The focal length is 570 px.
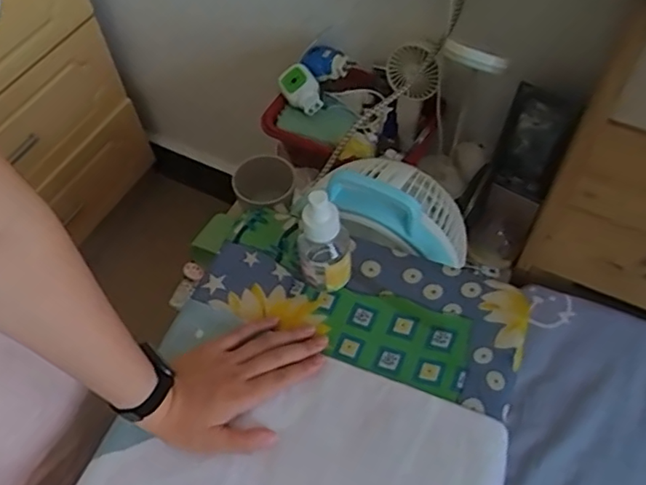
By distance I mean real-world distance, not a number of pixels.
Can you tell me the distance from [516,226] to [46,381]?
58.8 centimetres

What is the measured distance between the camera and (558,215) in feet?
2.183

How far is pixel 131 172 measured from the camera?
1289 millimetres

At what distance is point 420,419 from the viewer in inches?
18.09

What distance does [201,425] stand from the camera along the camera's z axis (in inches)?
17.75

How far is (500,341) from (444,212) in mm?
198

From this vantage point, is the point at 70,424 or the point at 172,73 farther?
the point at 172,73

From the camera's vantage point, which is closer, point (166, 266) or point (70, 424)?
point (70, 424)

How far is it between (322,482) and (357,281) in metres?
0.182

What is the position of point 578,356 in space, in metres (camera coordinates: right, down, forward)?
(0.312, 0.139, 0.692)

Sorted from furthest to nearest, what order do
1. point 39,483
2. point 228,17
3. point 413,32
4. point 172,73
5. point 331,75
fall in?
point 172,73 > point 228,17 > point 331,75 > point 413,32 > point 39,483

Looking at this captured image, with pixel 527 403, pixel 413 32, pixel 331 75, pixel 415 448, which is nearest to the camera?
pixel 415 448

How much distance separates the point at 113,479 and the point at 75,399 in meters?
0.090

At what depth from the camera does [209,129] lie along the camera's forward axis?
123.9 cm

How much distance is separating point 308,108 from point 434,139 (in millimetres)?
199

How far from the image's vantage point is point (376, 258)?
0.551m

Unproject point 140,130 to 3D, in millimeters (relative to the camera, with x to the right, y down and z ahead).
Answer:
(-403, -247, 1256)

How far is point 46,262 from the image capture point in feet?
1.071

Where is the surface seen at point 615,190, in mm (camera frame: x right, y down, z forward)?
(309, -55, 599)

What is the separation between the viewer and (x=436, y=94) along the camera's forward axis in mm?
799

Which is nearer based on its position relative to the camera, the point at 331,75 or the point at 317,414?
the point at 317,414

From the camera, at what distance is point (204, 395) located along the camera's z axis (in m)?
0.464

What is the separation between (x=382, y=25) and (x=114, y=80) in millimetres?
621
